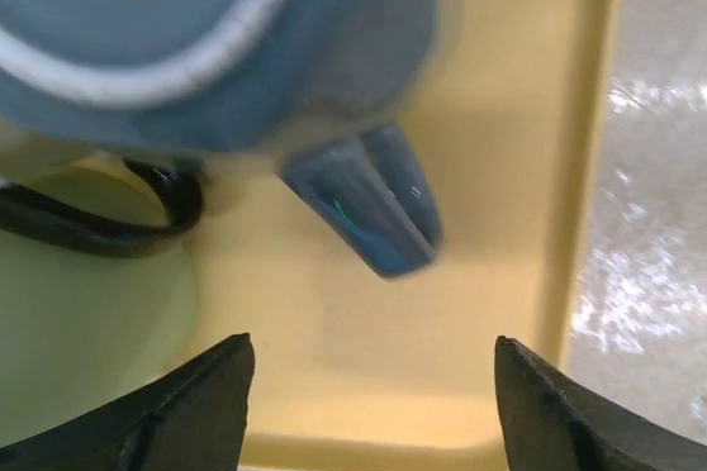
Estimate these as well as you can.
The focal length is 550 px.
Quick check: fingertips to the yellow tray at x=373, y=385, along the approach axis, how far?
1.9 cm

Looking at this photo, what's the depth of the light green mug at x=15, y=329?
12.5 cm

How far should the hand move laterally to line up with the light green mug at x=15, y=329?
8.2 cm left

